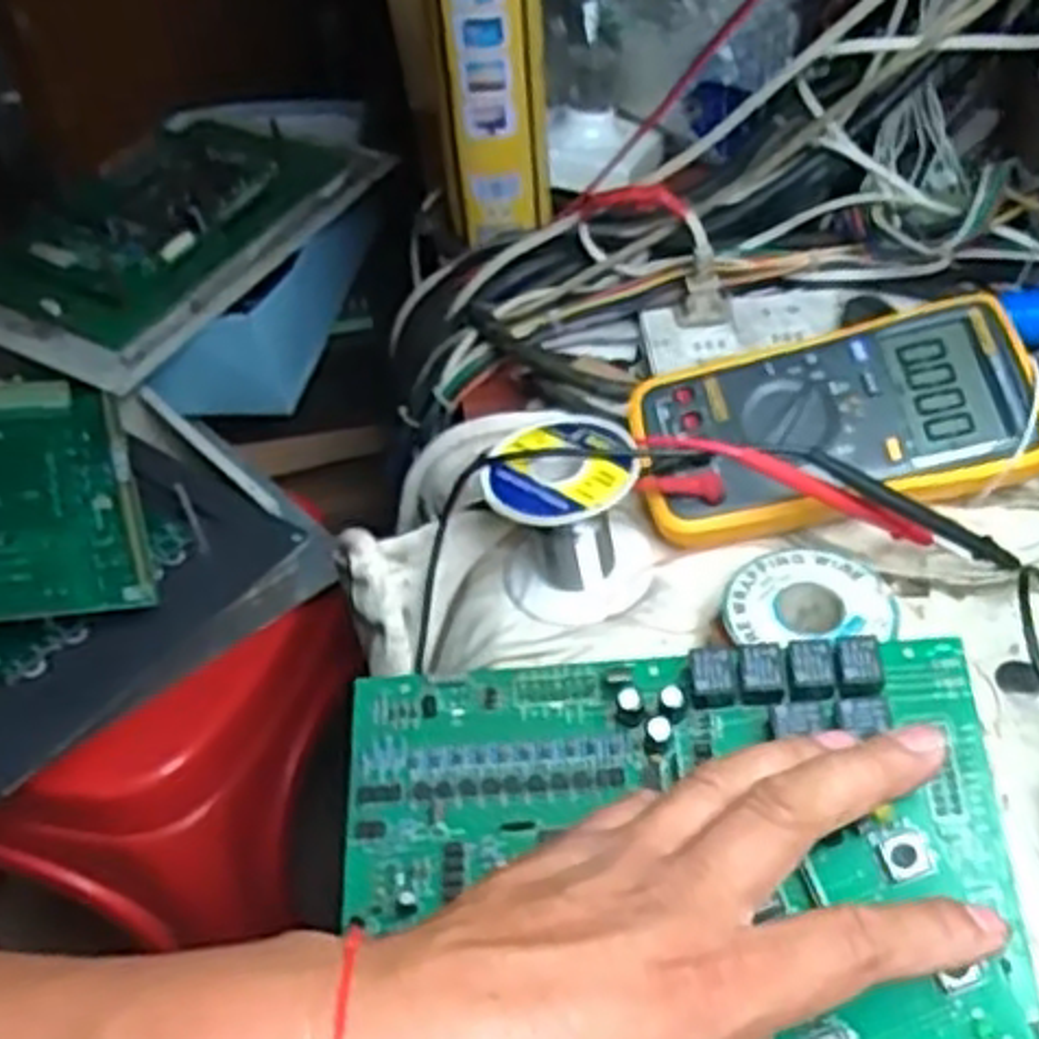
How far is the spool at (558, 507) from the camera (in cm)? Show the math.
Edges: (548, 420), (599, 622)
Real span: about 9.0 cm
Span in pixels = sqrt((599 - 548)^2 + (622 - 420)^2) = 208 px
Focal length: about 1220 px
Depth = focal length * real span / span in pixels = 1220 * 9.0 / 208 = 52.8 cm
